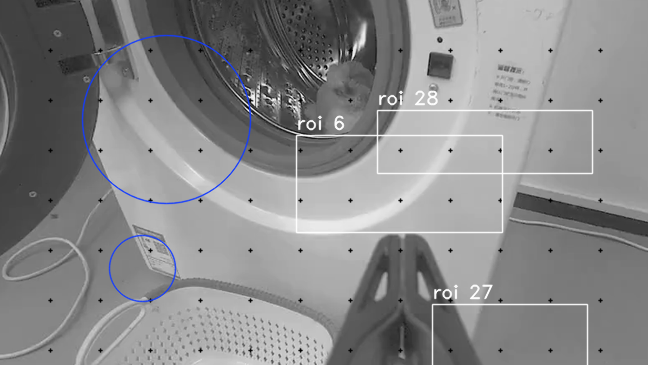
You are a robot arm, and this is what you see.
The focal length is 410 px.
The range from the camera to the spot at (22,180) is 52 centimetres.
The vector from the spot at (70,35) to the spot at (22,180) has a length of 18 centimetres.
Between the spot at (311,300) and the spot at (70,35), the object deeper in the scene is the spot at (311,300).
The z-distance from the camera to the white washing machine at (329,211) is 54 centimetres.
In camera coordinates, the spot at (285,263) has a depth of 61 centimetres.
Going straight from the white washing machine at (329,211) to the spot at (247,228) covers 14 centimetres.
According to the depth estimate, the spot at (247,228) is 61 centimetres from the camera.
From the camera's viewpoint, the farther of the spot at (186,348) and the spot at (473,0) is the spot at (186,348).
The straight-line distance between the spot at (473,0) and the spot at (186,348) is 62 centimetres.
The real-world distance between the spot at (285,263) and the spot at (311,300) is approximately 7 centimetres.
